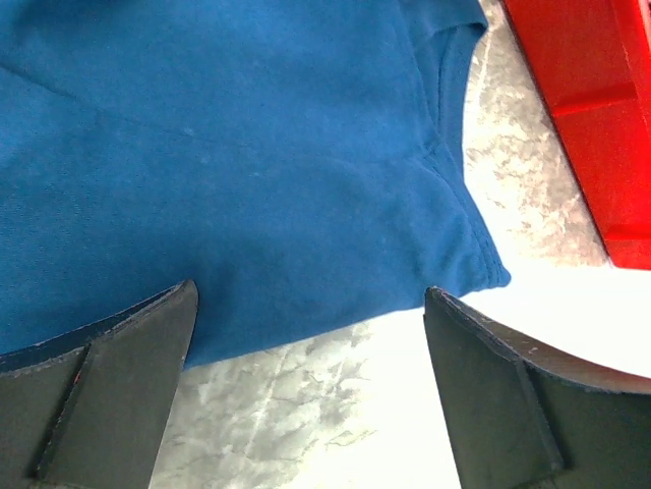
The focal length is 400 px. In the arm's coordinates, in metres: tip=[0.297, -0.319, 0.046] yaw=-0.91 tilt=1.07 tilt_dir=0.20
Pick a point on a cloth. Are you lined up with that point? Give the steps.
Cloth: at (258, 150)
Where the gripper would land if lowered straight down: (271, 289)
Error right in the picture ~ -0.009 m
Error up in the picture ~ 0.057 m
Picture right, in the arm's axes = (cos(yaw), sin(yaw)) = (cos(-0.91), sin(-0.91)) = (0.614, -0.790)
Picture up, in the arm's axes = (-sin(yaw), cos(yaw)) = (0.790, 0.614)
Move = error right * picture right + error up * picture up = -0.009 * (0.614, -0.790) + 0.057 * (0.790, 0.614) = (0.040, 0.042) m
New position = tip + move = (0.297, -0.319) + (0.040, 0.042) = (0.337, -0.277) m
Distance to move = sqrt(0.040**2 + 0.042**2) = 0.058 m
Lined up (within 0.02 m)? 0.058 >= 0.02, so no
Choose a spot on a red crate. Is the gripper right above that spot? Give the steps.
Red crate: at (586, 48)
Where the gripper would land if lowered straight down: (271, 289)
Error right in the picture ~ 0.207 m
Error up in the picture ~ 0.154 m
Picture right, in the arm's axes = (cos(yaw), sin(yaw)) = (cos(-0.91), sin(-0.91)) = (0.614, -0.790)
Picture up, in the arm's axes = (-sin(yaw), cos(yaw)) = (0.790, 0.614)
Move = error right * picture right + error up * picture up = 0.207 * (0.614, -0.790) + 0.154 * (0.790, 0.614) = (0.249, -0.069) m
New position = tip + move = (0.297, -0.319) + (0.249, -0.069) = (0.546, -0.388) m
Distance to move = sqrt(0.249**2 + (-0.069)**2) = 0.258 m
Lined up (within 0.02 m)? 0.258 >= 0.02, so no
